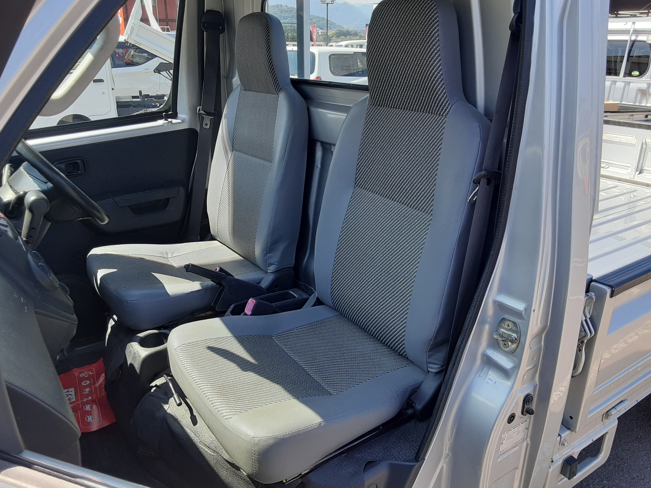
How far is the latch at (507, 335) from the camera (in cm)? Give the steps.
Opposite edges: (506, 318), (507, 352)
True size ≈ 6.4 cm
Apparent size = √((507 - 506)² + (352 - 318)²) = 34 px
Focal length ≈ 510 px
Depth = focal length × true size / apparent size = 510 × 6.4 / 34 = 96.0 cm
